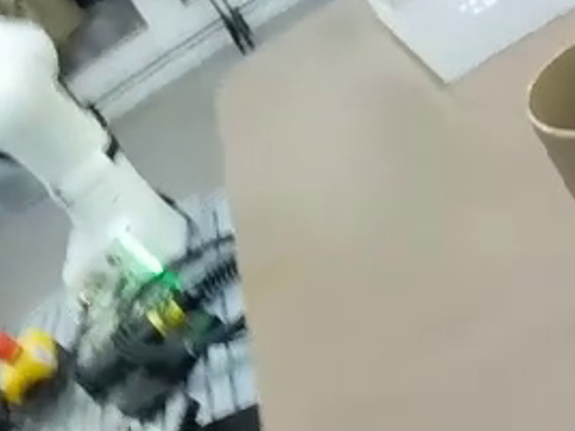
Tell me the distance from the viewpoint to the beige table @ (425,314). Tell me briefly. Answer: The camera sees the beige table @ (425,314) at a depth of 50.6 centimetres.
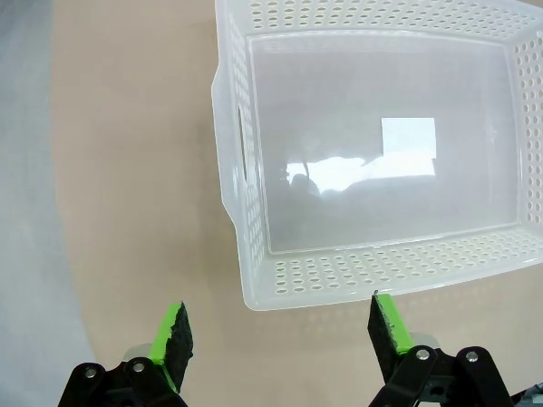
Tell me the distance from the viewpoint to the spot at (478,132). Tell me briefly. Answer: The camera sees the spot at (478,132) at a depth of 25.5 centimetres.
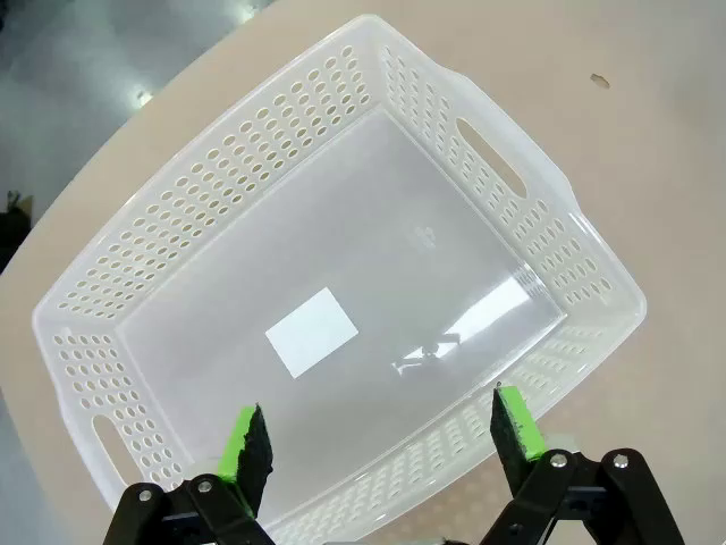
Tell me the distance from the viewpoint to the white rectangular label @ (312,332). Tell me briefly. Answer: The camera sees the white rectangular label @ (312,332) at a depth of 24.9 centimetres.
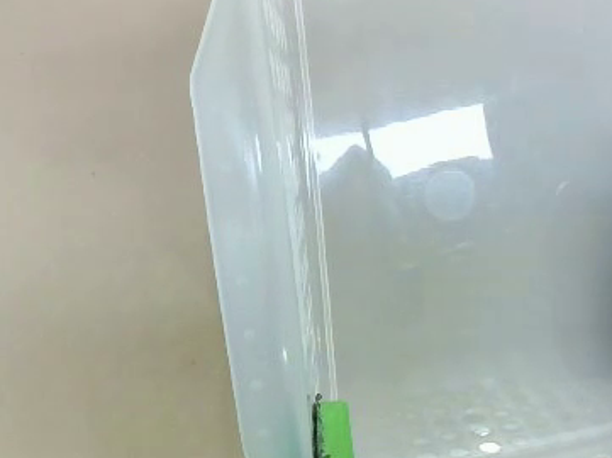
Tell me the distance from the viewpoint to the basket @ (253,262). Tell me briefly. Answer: The camera sees the basket @ (253,262) at a depth of 10.7 centimetres.
